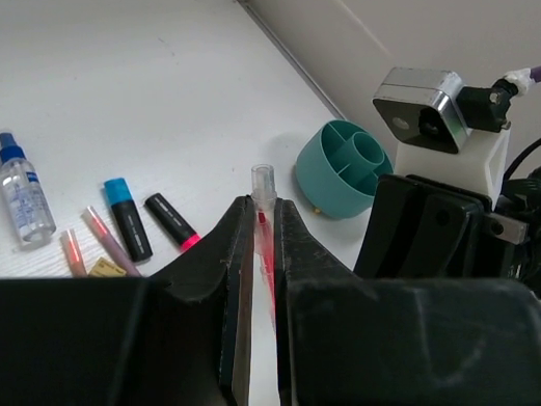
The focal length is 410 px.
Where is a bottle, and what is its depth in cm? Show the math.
Pixel: (23, 192)
Opposite edges: (1, 132), (42, 245)
Size in pixels = sqrt((42 - 1)^2 + (245 - 132)^2) = 120 px
Real size ≈ 13.1 cm
Depth = focal length * real size / size in pixels = 410 * 13.1 / 120 = 44.8 cm
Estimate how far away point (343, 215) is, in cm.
63.7
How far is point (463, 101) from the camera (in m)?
0.189
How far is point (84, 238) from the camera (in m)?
0.446
